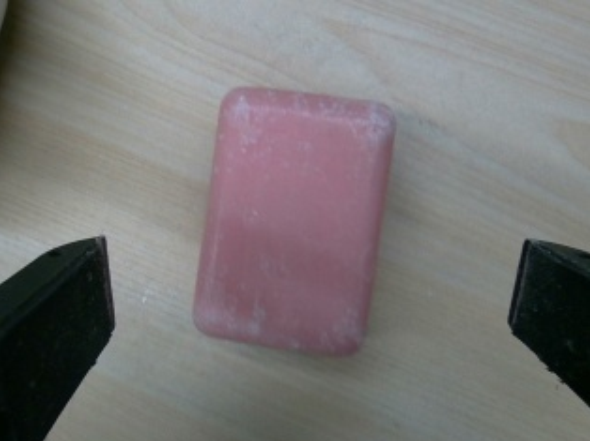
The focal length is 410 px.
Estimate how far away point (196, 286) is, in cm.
12.4
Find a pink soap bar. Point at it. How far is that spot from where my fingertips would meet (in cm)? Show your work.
Where the fingertips would meet: at (306, 248), depth ≈ 11.2 cm
Pink soap bar: at (303, 143), depth ≈ 11.7 cm
Forward = object depth - fingertip depth = 11.7 - 11.2 = 0.5 cm
Right of the fingertips ≈ 0.0 cm
Down from the fingertips ≈ -3.0 cm
Total distance = √(forward² + right² + down²) = √(0.5² + 0.0² + (-3.0)²) = 3.0 cm
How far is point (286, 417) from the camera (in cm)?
15.0
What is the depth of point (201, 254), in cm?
12.3
